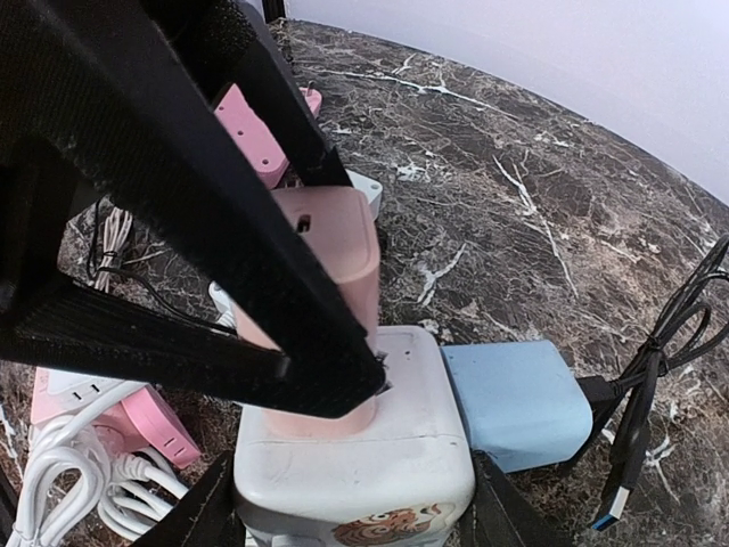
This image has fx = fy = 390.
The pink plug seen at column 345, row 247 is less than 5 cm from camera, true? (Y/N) N.
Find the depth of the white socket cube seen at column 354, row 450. Looks like 7.9 cm.
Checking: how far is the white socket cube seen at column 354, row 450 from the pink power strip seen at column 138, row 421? Best guess: 14.8 cm.
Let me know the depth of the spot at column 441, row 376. 9.7 cm from the camera.
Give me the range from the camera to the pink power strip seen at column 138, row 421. Its depth is about 17.0 cm.
